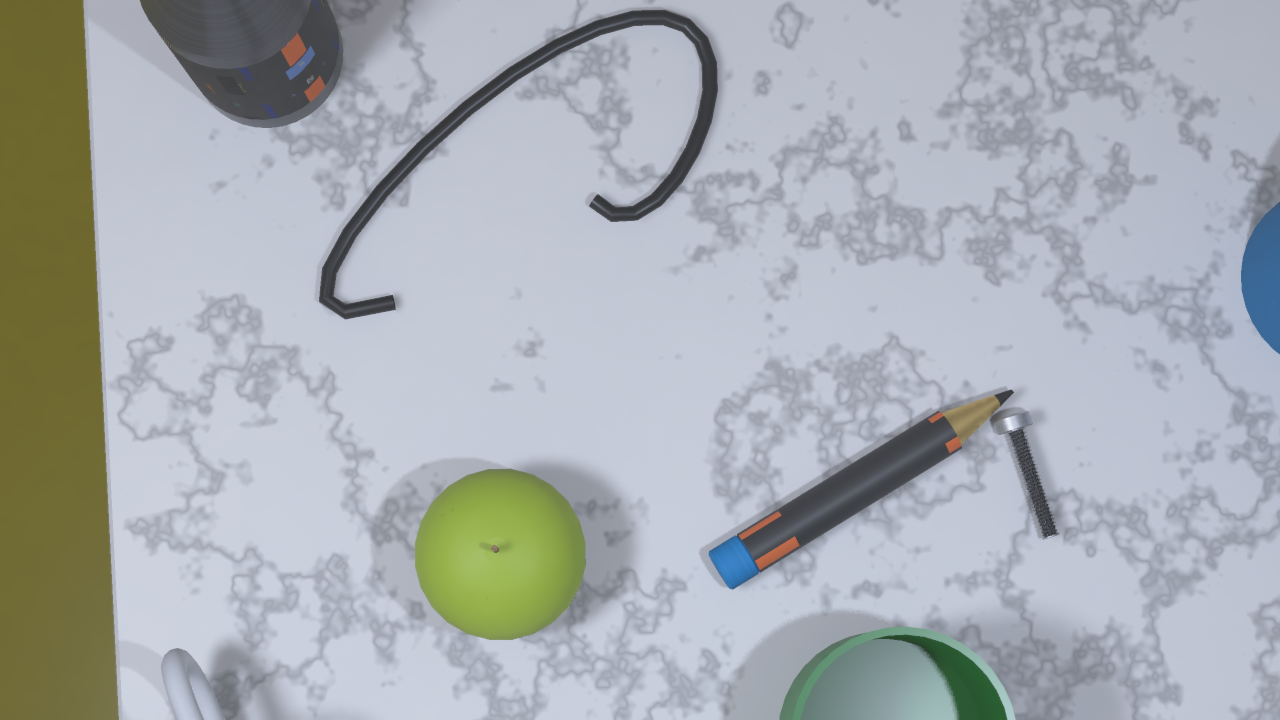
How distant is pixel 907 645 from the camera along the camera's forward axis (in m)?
0.972

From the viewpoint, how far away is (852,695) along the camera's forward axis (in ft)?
3.181

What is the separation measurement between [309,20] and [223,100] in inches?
2.67

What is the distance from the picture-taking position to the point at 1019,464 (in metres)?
0.987

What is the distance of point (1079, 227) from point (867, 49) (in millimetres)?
117

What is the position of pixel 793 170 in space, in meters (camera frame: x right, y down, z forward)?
(0.065, -0.080, 1.004)

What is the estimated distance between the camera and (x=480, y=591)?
0.920 m

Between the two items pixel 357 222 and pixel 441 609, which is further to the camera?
pixel 357 222

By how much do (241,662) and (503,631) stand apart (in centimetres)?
12.0

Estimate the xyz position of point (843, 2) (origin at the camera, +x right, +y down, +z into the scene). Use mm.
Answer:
(87, -153, 1014)

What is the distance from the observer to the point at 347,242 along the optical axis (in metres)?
0.993

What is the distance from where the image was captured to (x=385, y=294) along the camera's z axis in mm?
996

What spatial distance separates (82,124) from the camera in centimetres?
180.5

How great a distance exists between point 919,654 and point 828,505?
2.85 inches

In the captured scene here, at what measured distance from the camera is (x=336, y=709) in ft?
3.191

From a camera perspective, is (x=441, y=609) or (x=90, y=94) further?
(x=90, y=94)
